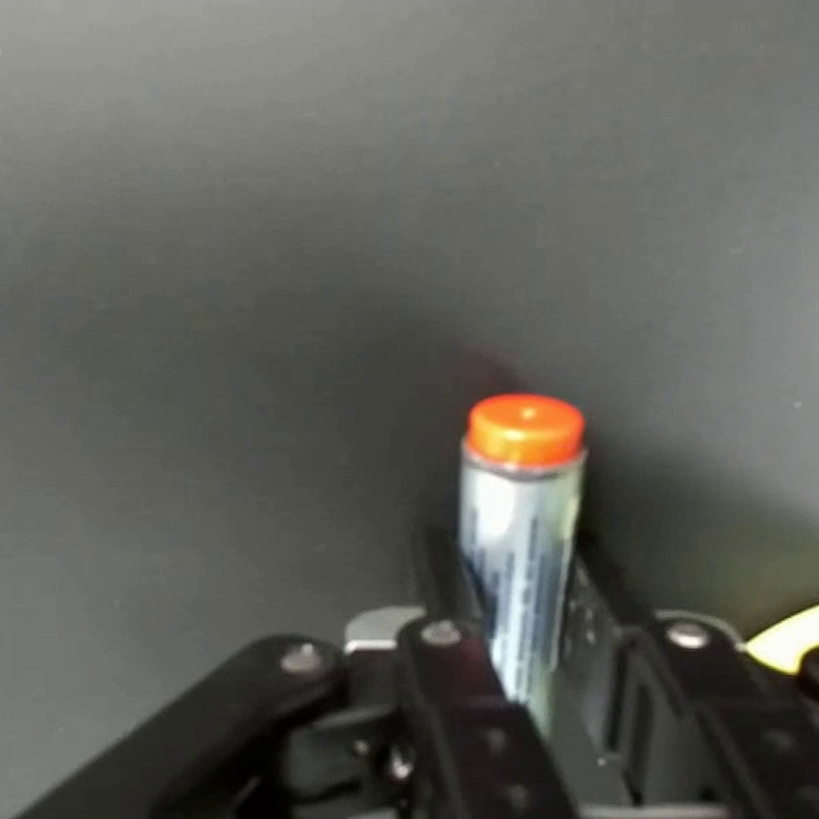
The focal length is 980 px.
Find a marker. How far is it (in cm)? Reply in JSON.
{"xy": [520, 488], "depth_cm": 14.7}
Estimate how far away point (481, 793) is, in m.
0.089
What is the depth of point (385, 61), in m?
0.141
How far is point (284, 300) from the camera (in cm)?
15.6
